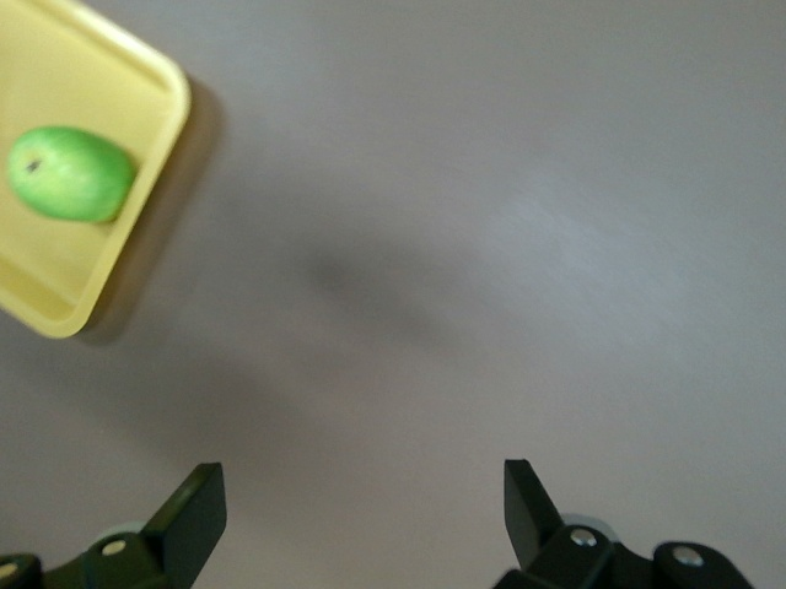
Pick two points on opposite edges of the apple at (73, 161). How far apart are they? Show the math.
True size ≈ 7.2 cm
Opposite edges: (54, 218), (84, 130)
Size in the image = √((84 − 54)² + (218 − 130)²) = 93 px
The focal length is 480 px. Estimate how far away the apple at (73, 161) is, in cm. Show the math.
Distance = focal length × true size / size in the image = 480 × 7.2 / 93 = 37.2 cm
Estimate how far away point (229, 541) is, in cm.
44.1
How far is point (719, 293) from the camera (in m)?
0.350
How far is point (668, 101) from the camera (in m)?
0.343
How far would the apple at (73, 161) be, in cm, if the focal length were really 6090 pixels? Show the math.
Distance = focal length × true size / size in the image = 6090 × 7.2 / 93 = 471.5 cm
